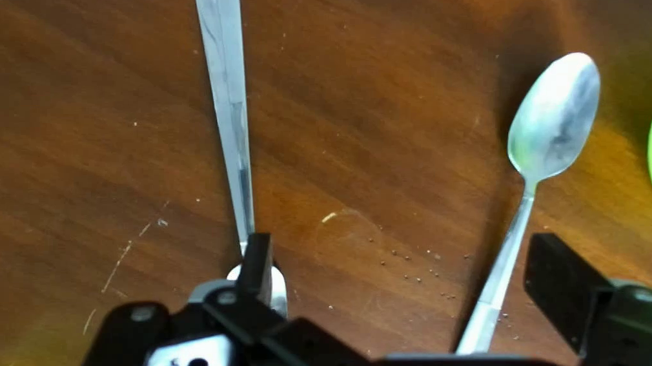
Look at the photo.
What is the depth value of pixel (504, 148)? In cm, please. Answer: From the lens, pixel (504, 148) is about 22.0 centimetres away.
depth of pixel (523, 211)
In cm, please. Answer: The camera is separated from pixel (523, 211) by 22.1 centimetres.
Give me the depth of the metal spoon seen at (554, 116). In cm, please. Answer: From the viewpoint of this photo, the metal spoon seen at (554, 116) is 20.6 centimetres away.
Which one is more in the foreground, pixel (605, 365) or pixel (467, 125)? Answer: Comparing pixel (605, 365) with pixel (467, 125), the nearer to the camera is pixel (605, 365).
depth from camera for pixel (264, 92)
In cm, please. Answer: Measured from the camera, pixel (264, 92) is 21.2 centimetres away.
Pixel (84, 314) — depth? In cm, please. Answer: Pixel (84, 314) sits 21.3 centimetres from the camera.
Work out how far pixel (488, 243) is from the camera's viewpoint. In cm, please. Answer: In this image, the depth of pixel (488, 243) is roughly 22.2 centimetres.
